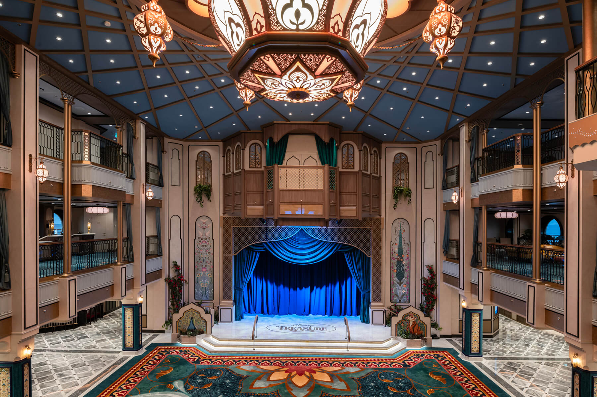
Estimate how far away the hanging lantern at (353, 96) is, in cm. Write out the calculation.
Edges: (363, 79), (349, 110)
Real size ~ 31.6 cm
Apparent size = sqrt((363 - 349)**2 + (110 - 79)**2) = 34 px
Focal length ~ 350 px
Depth = focal length * real size / apparent size = 350 * 31.6 / 34 = 325.3 cm
